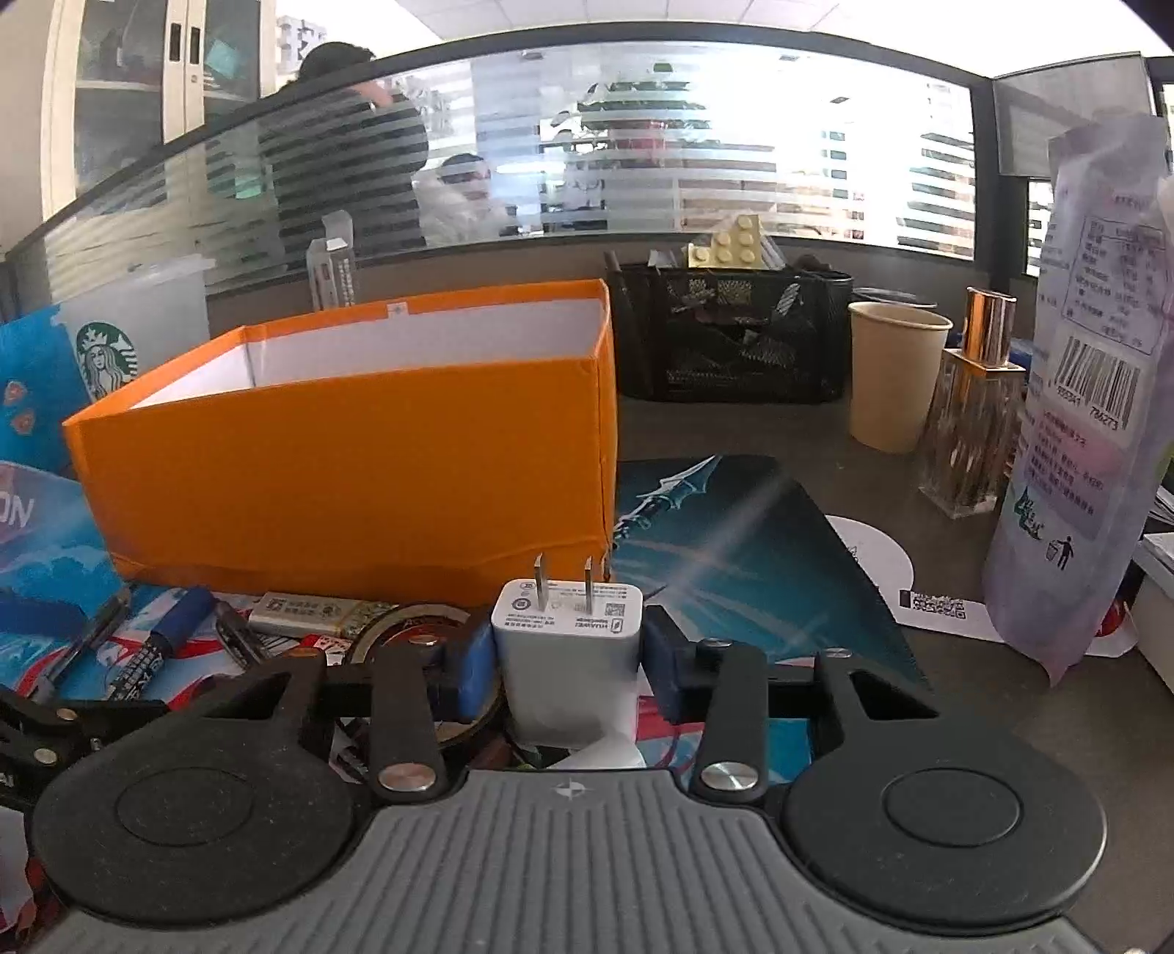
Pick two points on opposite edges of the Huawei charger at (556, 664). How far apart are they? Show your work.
Physical span ≈ 3.3 cm
Edge pixels: (501, 664), (638, 665)
Span in pixels = √((638 - 501)² + (665 - 664)²) = 137 px
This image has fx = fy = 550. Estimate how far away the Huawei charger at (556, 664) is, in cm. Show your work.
Depth = focal length · physical span / span in pixels = 550 · 3.3 / 137 = 13.2 cm
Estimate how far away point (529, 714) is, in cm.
13.4
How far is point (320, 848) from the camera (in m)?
0.042
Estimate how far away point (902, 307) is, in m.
0.327
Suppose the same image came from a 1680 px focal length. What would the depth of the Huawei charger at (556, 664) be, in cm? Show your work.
Depth = focal length · physical span / span in pixels = 1680 · 3.3 / 137 = 40.5 cm
